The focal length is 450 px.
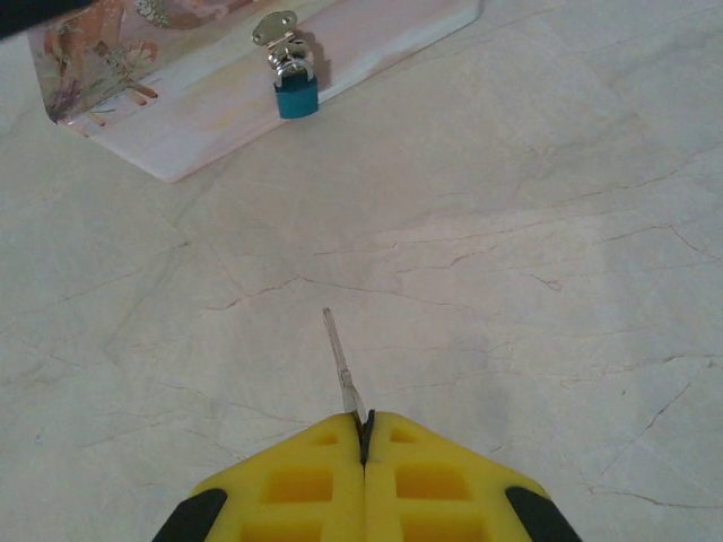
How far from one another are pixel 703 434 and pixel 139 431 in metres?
0.307

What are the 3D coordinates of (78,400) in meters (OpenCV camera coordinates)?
(-0.182, 0.084, 0.288)

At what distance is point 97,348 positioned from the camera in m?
0.292

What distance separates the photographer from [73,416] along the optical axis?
0.287 metres

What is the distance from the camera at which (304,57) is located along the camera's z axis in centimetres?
23.5

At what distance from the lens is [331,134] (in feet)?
0.921

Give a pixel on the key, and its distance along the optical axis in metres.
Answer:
(342, 366), 0.253 metres

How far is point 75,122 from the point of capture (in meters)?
0.220

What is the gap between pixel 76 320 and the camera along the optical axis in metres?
0.300

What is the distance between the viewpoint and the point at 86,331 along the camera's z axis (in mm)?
296

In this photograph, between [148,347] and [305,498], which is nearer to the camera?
[305,498]

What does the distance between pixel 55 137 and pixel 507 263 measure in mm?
338

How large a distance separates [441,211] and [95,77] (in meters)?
0.193

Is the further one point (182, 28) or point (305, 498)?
point (182, 28)

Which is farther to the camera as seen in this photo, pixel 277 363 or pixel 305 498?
pixel 277 363

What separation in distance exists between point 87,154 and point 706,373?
40.7cm

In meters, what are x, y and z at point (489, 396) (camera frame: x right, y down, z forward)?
(0.070, 0.065, 0.232)

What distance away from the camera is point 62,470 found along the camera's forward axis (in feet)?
0.924
